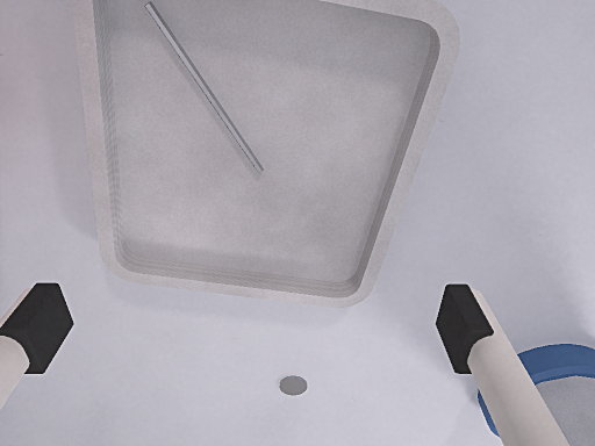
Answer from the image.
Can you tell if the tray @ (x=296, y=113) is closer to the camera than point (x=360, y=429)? Yes.
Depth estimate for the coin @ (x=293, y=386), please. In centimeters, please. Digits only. 28.7
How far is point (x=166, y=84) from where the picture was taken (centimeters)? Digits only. 17.2
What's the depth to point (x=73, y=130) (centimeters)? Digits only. 18.7
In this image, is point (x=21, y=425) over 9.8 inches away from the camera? Yes.
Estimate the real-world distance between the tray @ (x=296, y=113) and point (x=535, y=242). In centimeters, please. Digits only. 14.7
